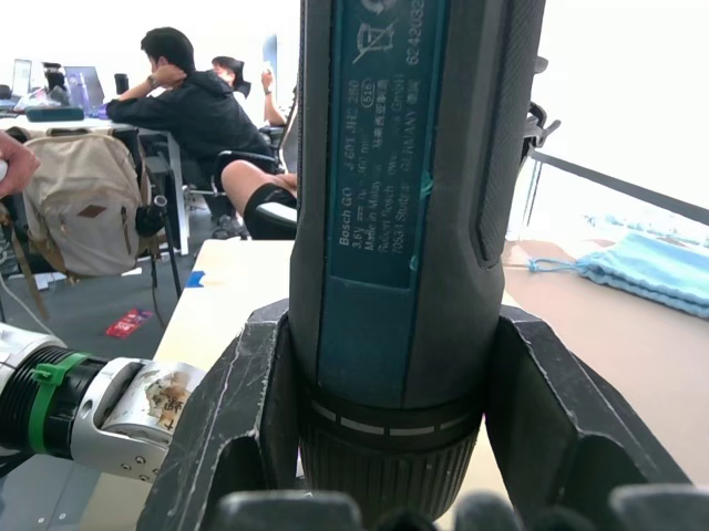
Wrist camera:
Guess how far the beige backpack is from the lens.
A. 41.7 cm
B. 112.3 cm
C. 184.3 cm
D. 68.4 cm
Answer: B
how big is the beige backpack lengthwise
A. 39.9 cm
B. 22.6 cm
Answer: A
